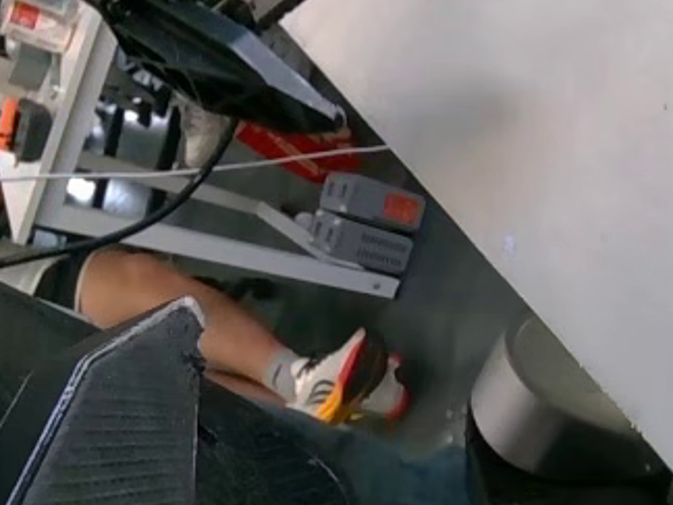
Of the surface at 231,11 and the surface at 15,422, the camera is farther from the surface at 231,11.
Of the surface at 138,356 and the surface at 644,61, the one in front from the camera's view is the surface at 138,356.
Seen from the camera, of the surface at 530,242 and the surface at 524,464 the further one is the surface at 524,464.
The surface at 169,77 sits 261 mm from the camera.
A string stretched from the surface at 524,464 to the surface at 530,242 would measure 141 mm.
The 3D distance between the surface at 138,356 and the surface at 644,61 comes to 205 mm.
